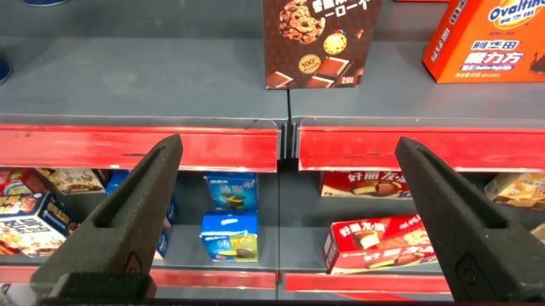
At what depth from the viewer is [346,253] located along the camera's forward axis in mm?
468

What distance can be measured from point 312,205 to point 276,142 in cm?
42.3

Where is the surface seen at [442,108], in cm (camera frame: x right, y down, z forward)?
(15.1, -3.9, 24.5)

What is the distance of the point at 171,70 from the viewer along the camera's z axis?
29.5 cm

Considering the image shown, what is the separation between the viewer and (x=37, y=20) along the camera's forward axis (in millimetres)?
366

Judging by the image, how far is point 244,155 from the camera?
0.819 ft

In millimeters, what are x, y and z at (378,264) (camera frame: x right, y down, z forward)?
(198, 207, 512)

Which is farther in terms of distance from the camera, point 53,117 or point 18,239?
point 18,239

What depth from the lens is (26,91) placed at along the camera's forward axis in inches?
10.81

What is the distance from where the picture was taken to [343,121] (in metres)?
0.240

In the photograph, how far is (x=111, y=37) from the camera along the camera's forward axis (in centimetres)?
33.8

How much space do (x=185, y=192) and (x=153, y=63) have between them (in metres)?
0.408

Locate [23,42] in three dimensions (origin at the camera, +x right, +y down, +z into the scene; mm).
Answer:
(-296, -132, 333)

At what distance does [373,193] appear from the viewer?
635mm

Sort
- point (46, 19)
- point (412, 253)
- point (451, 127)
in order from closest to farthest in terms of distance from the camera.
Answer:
1. point (451, 127)
2. point (46, 19)
3. point (412, 253)

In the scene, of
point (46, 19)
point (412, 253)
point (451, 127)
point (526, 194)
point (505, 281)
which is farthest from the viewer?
point (526, 194)

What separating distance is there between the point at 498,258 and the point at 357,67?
20.8cm

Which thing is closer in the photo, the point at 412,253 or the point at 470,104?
the point at 470,104

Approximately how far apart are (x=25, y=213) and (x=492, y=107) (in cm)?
65.8

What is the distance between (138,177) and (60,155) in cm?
22.2

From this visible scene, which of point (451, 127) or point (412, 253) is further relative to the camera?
point (412, 253)

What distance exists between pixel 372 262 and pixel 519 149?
334 mm

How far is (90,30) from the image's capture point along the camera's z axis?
350 millimetres
